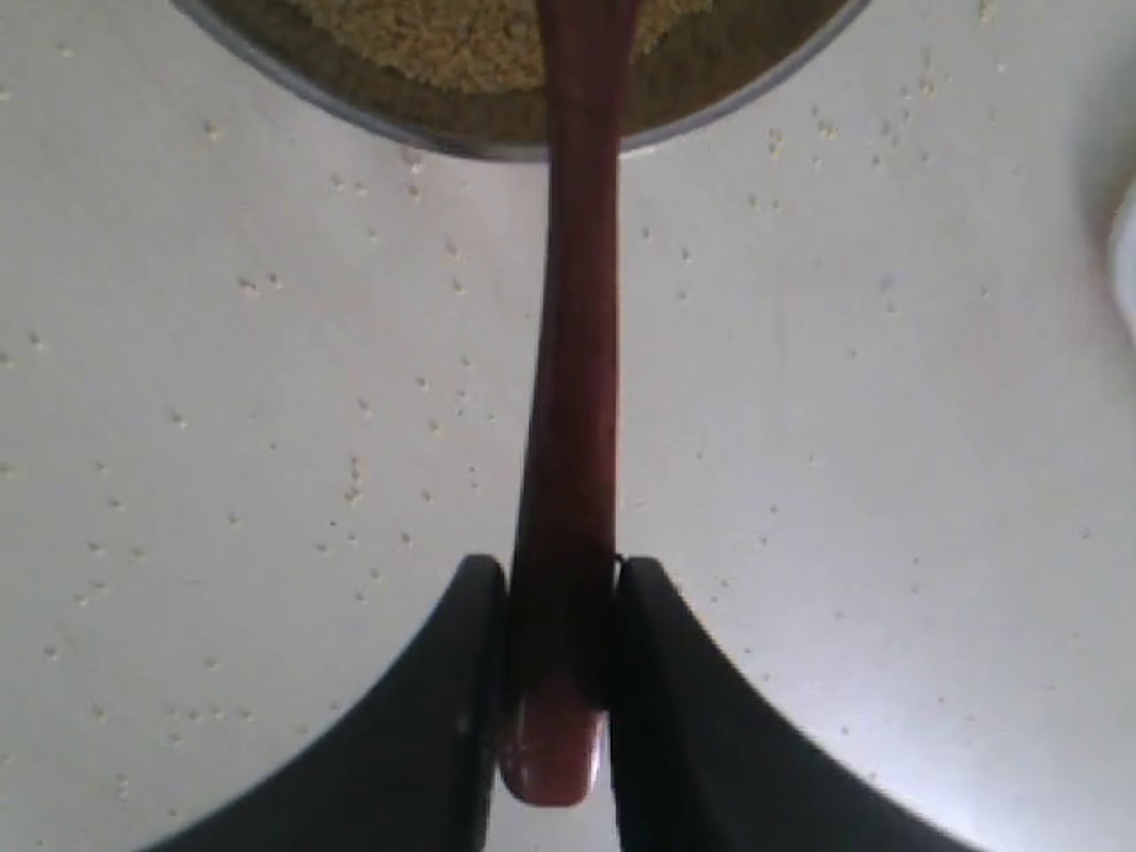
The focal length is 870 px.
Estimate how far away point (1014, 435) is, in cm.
28.9
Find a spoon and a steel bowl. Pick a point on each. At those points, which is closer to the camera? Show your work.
Spoon: at (561, 584), depth ≈ 10.8 cm
Steel bowl: at (728, 54), depth ≈ 14.9 cm
Compare the depths: 10.8 < 14.9
Answer: spoon
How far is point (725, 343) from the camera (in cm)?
24.0
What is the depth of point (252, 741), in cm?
24.8
